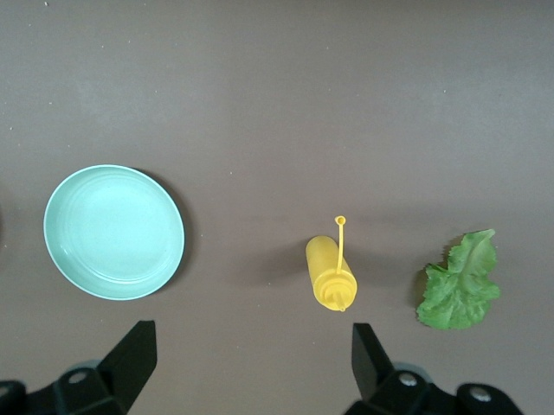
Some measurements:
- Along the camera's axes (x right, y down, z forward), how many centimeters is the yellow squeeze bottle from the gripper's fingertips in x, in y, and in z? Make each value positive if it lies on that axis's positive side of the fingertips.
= (6.8, 1.7, 19.0)
